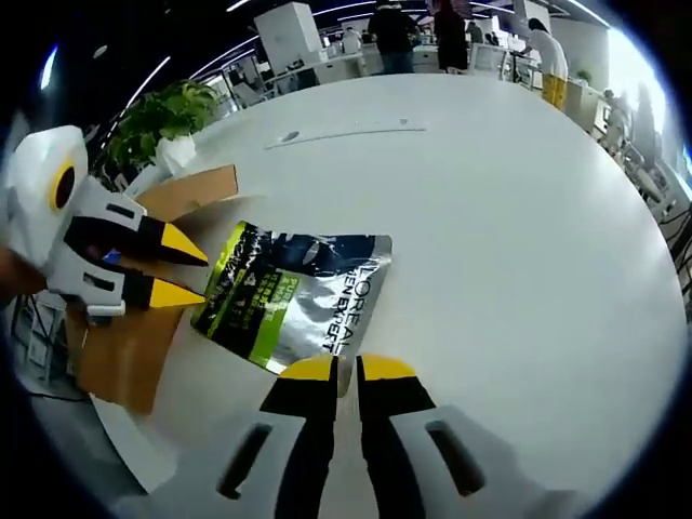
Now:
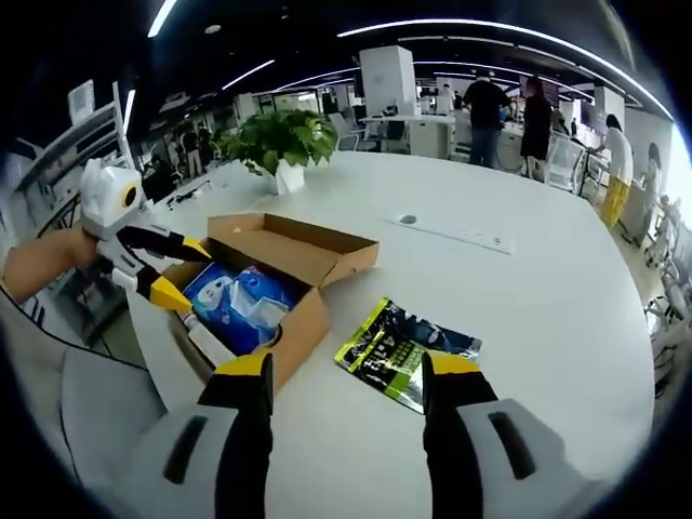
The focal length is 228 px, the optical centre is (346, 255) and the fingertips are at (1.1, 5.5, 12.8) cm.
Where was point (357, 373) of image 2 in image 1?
[216, 338]
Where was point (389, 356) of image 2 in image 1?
[250, 299]
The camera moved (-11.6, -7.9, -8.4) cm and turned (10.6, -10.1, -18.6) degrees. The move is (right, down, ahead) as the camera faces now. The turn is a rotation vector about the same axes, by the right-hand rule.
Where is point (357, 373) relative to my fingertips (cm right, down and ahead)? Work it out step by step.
Match in image 1: (216, 338)
Lens distortion: too large to triangulate
Estimated depth ≈ 25.1 cm
Right of the camera ≈ 1.4 cm
Down from the camera ≈ 14.4 cm
From the fingertips = (right, down, depth) − fingertips = (1.4, 14.4, 25.1) − (1.1, 5.5, 12.8) = (0.3, 8.9, 12.3) cm
Is that point where the fingertips would close? no
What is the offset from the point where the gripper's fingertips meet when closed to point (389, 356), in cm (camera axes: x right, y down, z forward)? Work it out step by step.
Match in image 1: (250, 299)
Lens distortion: too large to triangulate
Estimated depth ≈ 26.2 cm
Right of the camera ≈ 5.5 cm
Down from the camera ≈ 12.7 cm
From the fingertips = (right, down, depth) − fingertips = (5.5, 12.7, 26.2) − (1.1, 5.5, 12.8) = (4.4, 7.2, 13.4) cm
Is that point where the fingertips would close? no
